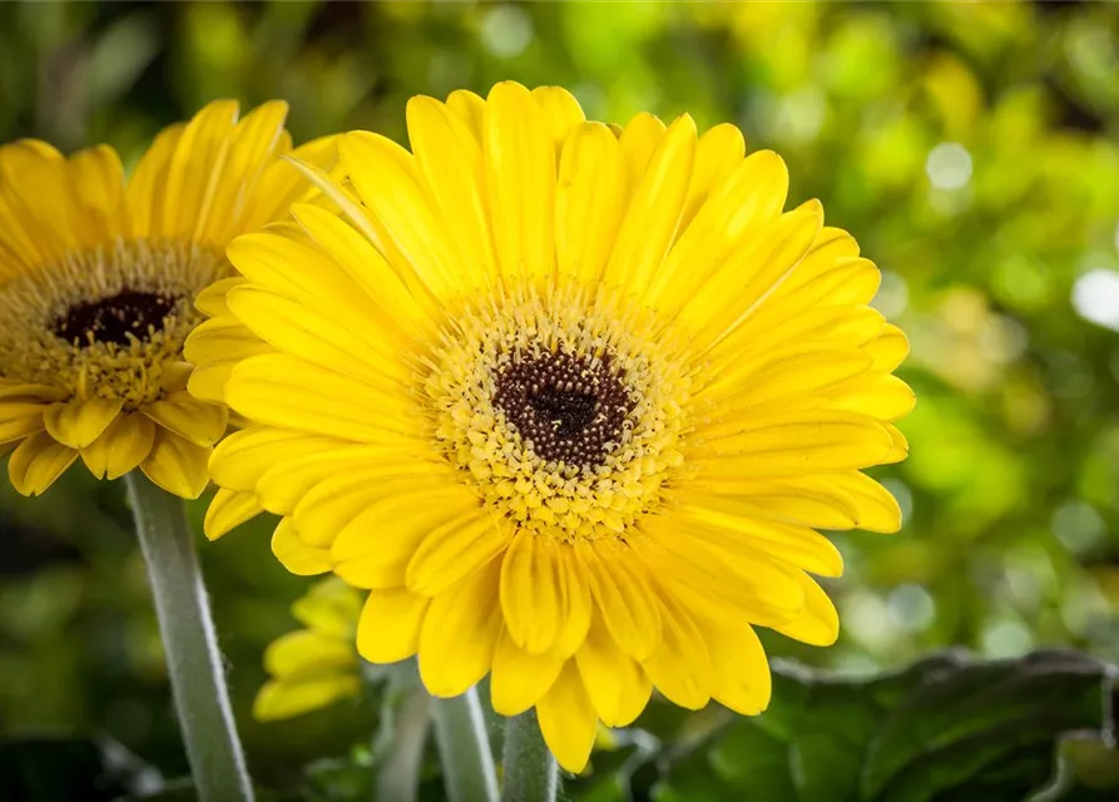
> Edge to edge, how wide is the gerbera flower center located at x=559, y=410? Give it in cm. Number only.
3.9
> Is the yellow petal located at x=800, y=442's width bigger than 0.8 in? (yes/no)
No
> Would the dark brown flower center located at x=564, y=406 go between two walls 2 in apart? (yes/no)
Yes
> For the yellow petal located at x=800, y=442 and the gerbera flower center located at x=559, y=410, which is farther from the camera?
gerbera flower center
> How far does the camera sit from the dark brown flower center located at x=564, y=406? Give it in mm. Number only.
288
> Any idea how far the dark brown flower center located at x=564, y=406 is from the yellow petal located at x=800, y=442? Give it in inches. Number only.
2.1
